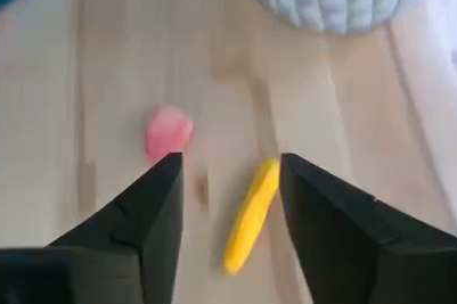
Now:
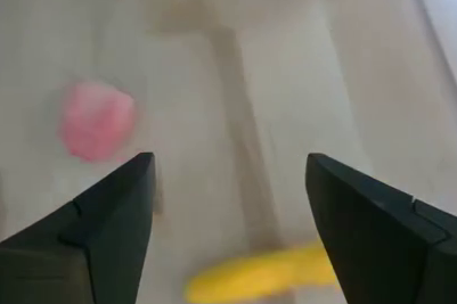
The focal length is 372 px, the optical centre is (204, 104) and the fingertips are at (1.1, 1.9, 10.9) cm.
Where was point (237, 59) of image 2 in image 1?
[267, 100]
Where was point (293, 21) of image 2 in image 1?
[308, 79]
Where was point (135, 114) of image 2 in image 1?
[193, 132]
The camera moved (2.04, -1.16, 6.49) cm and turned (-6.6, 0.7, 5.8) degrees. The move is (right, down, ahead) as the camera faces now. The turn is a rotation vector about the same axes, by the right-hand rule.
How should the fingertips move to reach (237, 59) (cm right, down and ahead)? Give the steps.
In image 1: (267, 100)
Lens distortion: small
Without the rotation = (267, 100) rotated by (6.6, -0.7, -5.8) degrees = (260, 51)
Parallax in x = 260 − 237 = 23 px
Pixels from centre = 260 − 204 = 56 px
Depth = (focal length × move right − pixels from centre × move ahead) / parallax = (372 × 2.04 − 56 × 6.49) / 23 = (758.88 − 363.44) / 23 = 395.44 / 23 = 17.2 cm
Right of the camera = (x − centre x) × depth / focal length = (237 − 204) × 17.2 / 372 = 1.5 cm
Down from the camera = (y − centre y) × depth / focal length = (59 − 104) × 17.2 / 372 = -2.1 cm
Offset = (right, down, depth) − fingertips = (1.5, -2.1, 17.2) − (1.1, 1.9, 10.9) = (0.4, -4.0, 6.3) cm
Would the fingertips close on that exact spot? no
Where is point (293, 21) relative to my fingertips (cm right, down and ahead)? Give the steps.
In image 1: (308, 79)
Lens distortion: small
Without the rotation = (308, 79) rotated by (6.6, -0.7, -5.8) degrees = (299, 25)
Parallax in x = 299 − 293 = 6 px, too small to triangulate
Estimated depth ≈ 17.2 cm
Right of the camera = (x − centre x) × depth / focal length = (293 − 204) × 17.2 / 372 = 4.1 cm
Down from the camera = (y − centre y) × depth / focal length = (21 − 104) × 17.2 / 372 = -3.8 cm
Offset = (right, down, depth) − fingertips = (4.1, -3.8, 17.2) − (1.1, 1.9, 10.9) = (3.0, -5.7, 6.3) cm
Would the fingertips close on that exact spot? no
